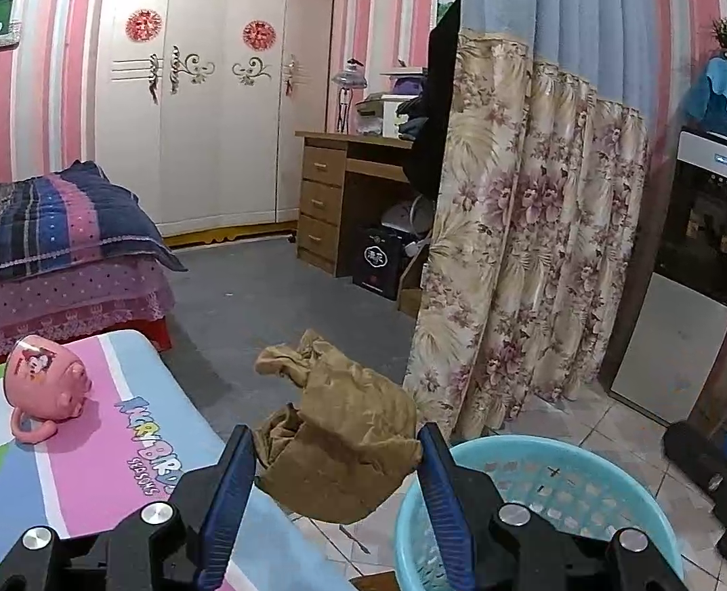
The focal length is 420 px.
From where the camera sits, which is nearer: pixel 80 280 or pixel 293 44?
pixel 80 280

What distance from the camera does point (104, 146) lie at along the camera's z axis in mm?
1929

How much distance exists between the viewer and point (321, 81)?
271.1cm

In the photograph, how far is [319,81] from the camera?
2703 millimetres

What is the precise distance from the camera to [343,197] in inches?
80.75

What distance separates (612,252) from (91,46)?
316.7 centimetres

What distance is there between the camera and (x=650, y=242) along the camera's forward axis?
4.169 ft

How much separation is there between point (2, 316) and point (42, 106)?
85.40 inches

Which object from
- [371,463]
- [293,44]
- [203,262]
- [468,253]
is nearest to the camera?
[371,463]

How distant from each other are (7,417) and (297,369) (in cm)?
39.9

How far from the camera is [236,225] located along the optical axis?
8.732 feet

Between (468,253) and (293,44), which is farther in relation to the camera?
(293,44)

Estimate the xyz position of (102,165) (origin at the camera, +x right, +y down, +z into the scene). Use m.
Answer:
(-1.446, -0.773, 1.953)

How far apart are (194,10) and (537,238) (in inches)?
93.78

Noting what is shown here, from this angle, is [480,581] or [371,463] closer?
[480,581]

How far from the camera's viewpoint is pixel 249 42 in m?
2.271

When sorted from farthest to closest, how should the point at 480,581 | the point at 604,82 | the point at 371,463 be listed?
the point at 604,82
the point at 371,463
the point at 480,581

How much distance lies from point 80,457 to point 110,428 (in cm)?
4.4

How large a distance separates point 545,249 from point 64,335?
123.0cm

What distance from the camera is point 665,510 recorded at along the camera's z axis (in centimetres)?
83.1

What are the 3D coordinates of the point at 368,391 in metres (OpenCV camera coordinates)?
(0.002, 0.027, 0.116)

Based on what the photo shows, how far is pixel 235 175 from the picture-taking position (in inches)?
100.19

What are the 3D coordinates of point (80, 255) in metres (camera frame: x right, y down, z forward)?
(-0.717, -0.119, 0.894)
